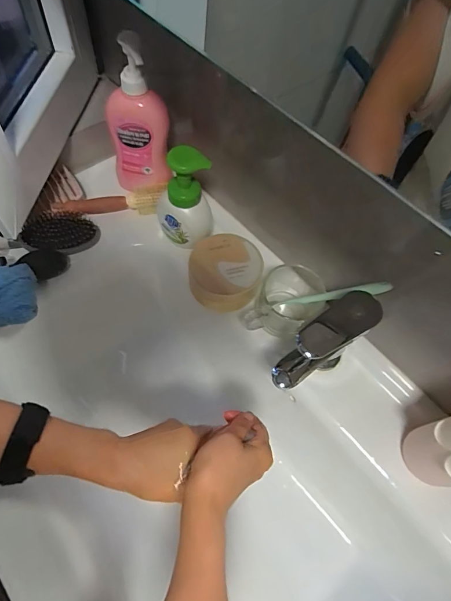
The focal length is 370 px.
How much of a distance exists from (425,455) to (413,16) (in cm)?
51.3

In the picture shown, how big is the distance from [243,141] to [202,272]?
0.26 metres

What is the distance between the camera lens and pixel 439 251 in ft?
1.46

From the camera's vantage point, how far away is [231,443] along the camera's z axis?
1.130ft

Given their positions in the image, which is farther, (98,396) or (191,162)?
(98,396)

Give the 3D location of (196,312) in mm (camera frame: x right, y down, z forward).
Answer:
(-48, 19, 589)

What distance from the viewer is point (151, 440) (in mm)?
359

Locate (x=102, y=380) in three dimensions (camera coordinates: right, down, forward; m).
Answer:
(-0.194, 0.125, 0.570)

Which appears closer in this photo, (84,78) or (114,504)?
(114,504)

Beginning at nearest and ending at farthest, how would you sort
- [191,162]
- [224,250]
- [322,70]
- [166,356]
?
1. [191,162]
2. [224,250]
3. [166,356]
4. [322,70]

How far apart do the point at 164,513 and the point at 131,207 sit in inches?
17.64

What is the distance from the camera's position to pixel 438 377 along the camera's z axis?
495 mm

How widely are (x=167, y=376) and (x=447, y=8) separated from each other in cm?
59.4

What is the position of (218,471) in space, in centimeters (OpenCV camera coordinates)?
(-0.6, 15.1, 32.5)

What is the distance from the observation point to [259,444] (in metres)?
0.36

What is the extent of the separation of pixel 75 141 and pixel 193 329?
0.37m

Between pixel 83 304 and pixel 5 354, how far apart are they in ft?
0.41

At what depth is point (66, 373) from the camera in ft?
1.81

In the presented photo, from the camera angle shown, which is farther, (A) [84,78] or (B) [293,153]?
(A) [84,78]

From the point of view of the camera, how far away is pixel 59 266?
0.53 meters

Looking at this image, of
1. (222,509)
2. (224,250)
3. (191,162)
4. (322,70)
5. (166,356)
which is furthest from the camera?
(322,70)

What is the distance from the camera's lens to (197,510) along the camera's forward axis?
0.995 feet

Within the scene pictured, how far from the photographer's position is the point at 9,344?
511 mm
